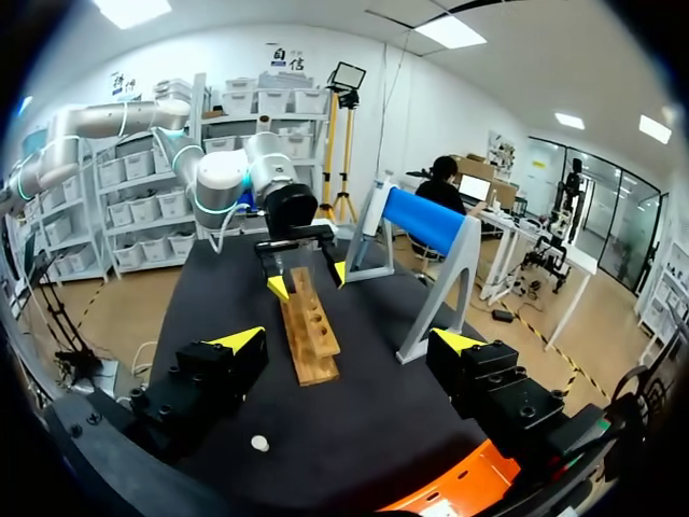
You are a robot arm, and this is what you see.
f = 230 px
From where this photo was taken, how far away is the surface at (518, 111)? About 308 centimetres.
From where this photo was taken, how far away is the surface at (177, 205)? About 153 centimetres.
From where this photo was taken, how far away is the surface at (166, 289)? About 152 centimetres.
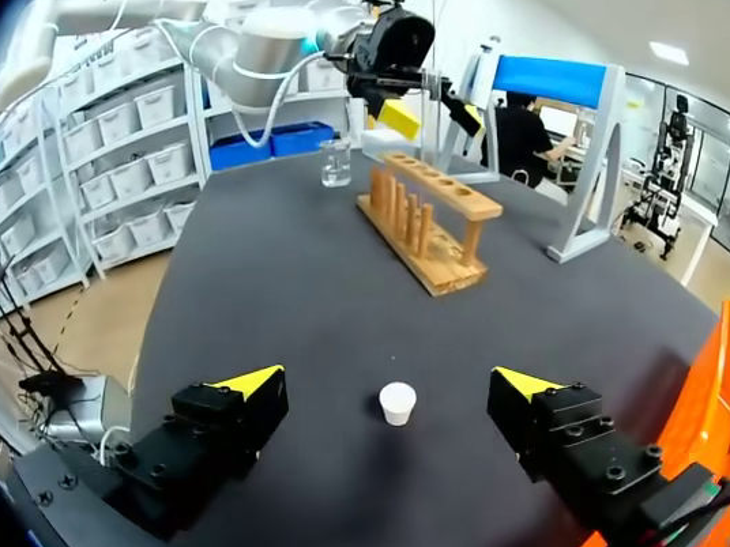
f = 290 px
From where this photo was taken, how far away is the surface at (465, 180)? About 53 centimetres.
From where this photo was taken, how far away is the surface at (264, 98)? About 36 centimetres.
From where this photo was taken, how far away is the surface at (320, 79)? About 156 centimetres.
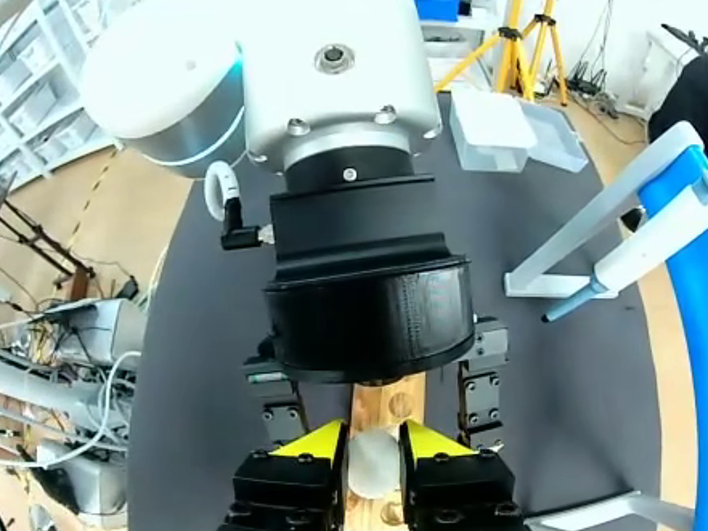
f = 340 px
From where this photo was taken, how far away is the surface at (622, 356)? About 31 centimetres.
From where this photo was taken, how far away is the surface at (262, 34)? About 13 centimetres.
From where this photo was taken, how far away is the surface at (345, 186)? About 13 centimetres.
